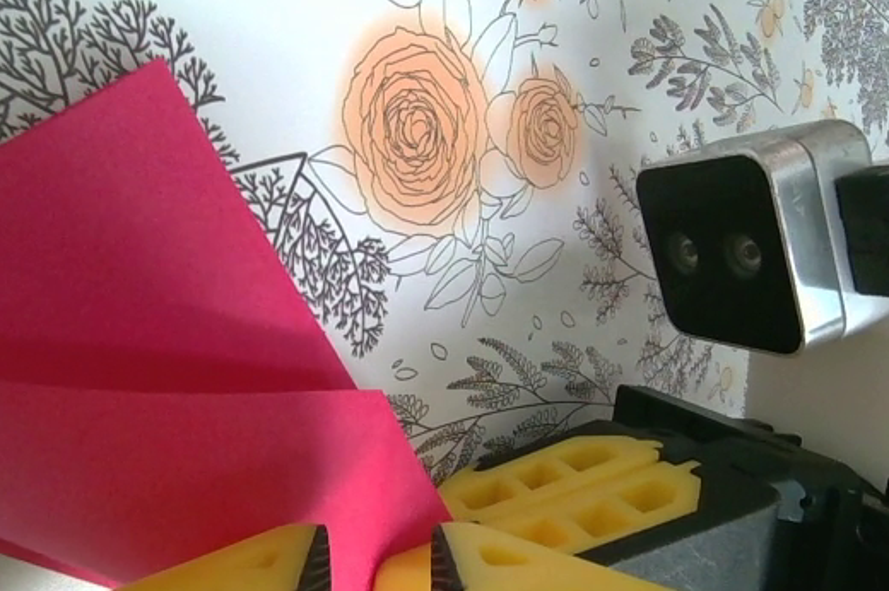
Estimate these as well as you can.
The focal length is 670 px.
The off-center distance of the paper located at (29, 328) from the gripper centerline is two inches left.
